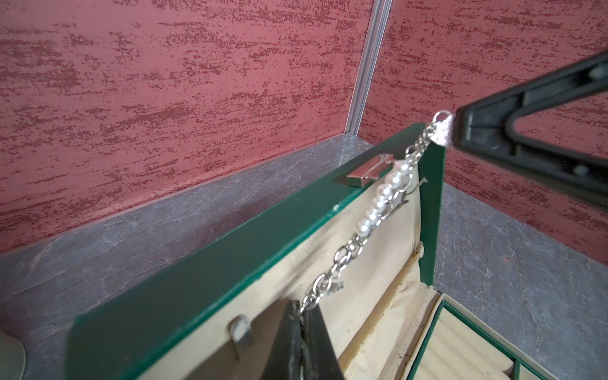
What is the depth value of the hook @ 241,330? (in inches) 3.2 inches
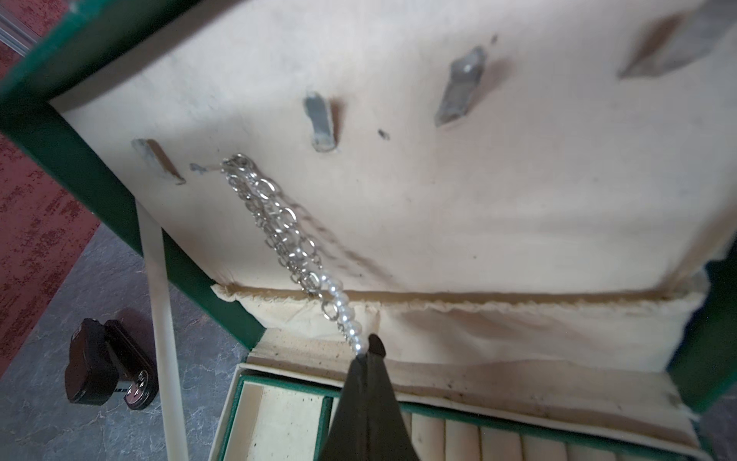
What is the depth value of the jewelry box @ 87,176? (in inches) 4.5 inches
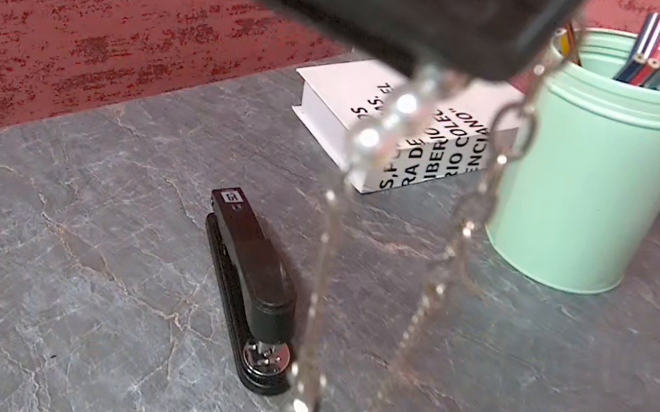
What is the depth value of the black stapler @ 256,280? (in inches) 12.2 inches
